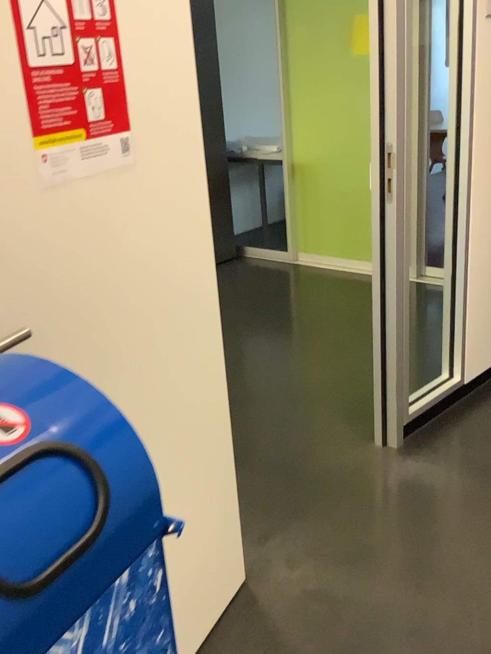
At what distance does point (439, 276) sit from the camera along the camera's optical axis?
3136 millimetres

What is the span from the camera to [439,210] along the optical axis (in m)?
3.09

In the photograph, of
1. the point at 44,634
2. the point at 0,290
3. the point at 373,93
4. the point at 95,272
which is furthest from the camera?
the point at 373,93

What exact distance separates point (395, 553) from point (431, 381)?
107cm

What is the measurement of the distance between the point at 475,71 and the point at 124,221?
1.87m

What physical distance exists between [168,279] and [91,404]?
78 centimetres

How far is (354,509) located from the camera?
2.56 m

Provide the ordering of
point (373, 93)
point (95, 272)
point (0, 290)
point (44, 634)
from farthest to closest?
1. point (373, 93)
2. point (95, 272)
3. point (0, 290)
4. point (44, 634)

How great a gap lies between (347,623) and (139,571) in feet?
3.97

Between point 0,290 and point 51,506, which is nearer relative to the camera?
point 51,506

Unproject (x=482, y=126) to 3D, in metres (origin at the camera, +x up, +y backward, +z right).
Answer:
(0.77, -3.02, 0.92)

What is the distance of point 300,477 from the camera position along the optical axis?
2796 millimetres

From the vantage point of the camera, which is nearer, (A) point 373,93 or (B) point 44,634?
(B) point 44,634

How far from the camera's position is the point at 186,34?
1686 millimetres

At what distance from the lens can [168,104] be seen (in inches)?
66.6

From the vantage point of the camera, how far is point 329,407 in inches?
131

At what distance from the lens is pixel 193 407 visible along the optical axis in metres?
1.91

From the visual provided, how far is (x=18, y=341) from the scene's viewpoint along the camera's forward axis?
51.3 inches

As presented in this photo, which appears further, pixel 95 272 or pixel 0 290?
pixel 95 272

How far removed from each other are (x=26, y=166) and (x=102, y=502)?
0.63 meters

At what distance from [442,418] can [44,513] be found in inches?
99.2

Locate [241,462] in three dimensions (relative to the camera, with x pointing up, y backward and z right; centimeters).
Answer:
(-51, -293, -1)

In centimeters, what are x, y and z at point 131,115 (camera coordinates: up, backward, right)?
(42, -158, -23)
